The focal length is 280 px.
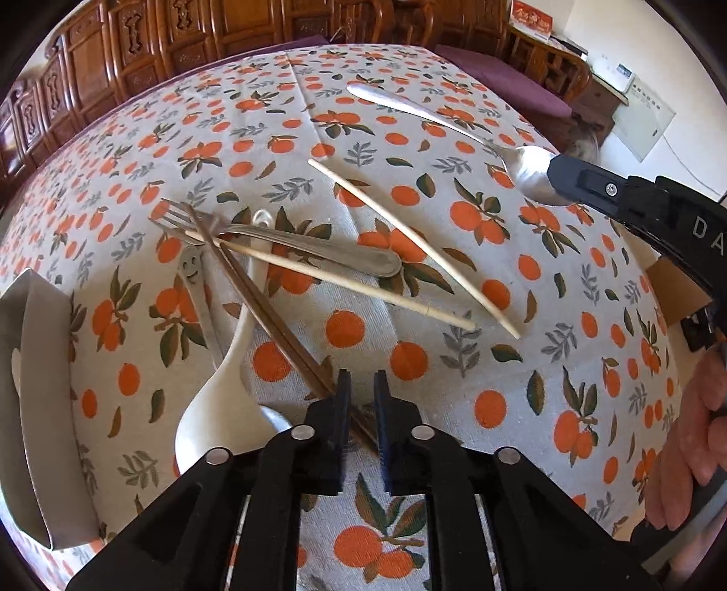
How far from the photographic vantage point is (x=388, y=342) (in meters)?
0.147

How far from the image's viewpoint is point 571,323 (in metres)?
0.159

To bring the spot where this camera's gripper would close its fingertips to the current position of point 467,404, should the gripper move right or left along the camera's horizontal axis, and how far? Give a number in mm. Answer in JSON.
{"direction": "right", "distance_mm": 56}

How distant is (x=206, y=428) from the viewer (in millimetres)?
94

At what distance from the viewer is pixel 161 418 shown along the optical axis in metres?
0.119

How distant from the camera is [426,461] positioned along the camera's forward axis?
0.230 feet

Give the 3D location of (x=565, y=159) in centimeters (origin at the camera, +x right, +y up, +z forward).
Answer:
(9.6, 7.1, 9.2)

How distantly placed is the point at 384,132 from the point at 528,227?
0.154 metres

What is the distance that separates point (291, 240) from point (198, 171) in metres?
0.133

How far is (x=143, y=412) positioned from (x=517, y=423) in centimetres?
21.8

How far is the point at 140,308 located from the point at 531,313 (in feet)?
0.848

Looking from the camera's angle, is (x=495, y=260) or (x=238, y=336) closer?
(x=238, y=336)

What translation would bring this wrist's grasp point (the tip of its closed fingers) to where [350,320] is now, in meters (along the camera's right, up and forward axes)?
(-0.007, 0.029, 0.019)

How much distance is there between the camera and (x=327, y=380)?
0.137 meters

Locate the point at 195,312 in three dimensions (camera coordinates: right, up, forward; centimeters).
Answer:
(-10.0, -0.2, 14.5)

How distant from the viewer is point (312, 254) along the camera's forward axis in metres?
0.164

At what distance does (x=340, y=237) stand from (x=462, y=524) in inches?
6.28

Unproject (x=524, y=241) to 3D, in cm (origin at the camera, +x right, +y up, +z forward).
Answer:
(12.2, 5.2, 18.2)

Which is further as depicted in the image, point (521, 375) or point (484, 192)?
point (484, 192)

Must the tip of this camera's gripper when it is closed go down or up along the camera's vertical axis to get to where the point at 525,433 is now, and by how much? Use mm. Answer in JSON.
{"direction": "down", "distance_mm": 37}

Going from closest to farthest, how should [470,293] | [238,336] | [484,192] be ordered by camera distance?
[238,336]
[470,293]
[484,192]

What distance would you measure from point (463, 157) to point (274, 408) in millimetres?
249

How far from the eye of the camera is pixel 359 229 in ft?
0.569

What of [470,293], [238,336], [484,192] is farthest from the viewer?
[484,192]

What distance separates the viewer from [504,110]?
0.282 metres

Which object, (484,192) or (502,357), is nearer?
(502,357)

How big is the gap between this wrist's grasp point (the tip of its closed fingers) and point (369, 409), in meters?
0.015
